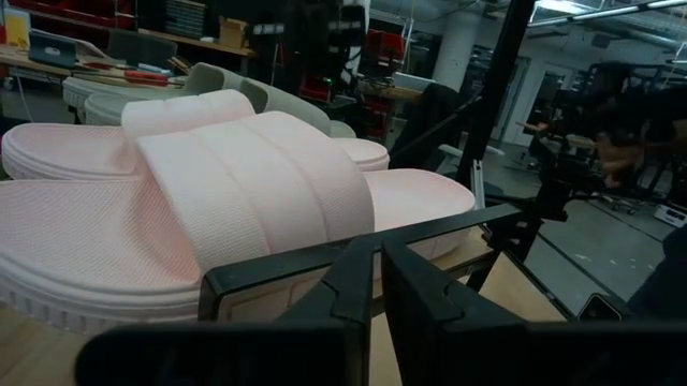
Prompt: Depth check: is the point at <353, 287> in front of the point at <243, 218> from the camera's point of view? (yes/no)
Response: Yes

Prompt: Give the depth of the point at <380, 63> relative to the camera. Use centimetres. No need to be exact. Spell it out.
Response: Three hundred five centimetres

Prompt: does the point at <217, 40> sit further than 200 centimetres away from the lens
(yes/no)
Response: Yes

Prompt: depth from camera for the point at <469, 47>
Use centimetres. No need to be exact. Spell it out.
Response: Four hundred thirty-eight centimetres

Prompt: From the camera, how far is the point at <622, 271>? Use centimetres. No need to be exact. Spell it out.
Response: Two hundred sixty-two centimetres

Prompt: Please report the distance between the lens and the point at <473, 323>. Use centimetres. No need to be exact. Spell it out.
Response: Six centimetres

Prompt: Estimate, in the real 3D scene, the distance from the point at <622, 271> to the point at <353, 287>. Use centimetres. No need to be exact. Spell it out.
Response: Three hundred thirty-five centimetres

